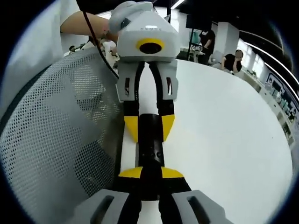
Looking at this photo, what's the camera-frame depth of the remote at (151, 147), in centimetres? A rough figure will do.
The depth of the remote at (151, 147) is 15 centimetres.
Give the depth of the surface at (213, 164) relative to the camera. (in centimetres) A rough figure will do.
The depth of the surface at (213, 164) is 14 centimetres.
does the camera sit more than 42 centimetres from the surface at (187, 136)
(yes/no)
No.
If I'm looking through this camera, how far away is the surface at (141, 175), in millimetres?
The distance between the lens and the surface at (141, 175) is 85 millimetres.
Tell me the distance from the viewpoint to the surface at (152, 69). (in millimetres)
In camera coordinates, the surface at (152, 69) has a depth of 149 millimetres.
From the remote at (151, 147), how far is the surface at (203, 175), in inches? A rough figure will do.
The distance of the remote at (151, 147) from the surface at (203, 175) is about 4 inches.
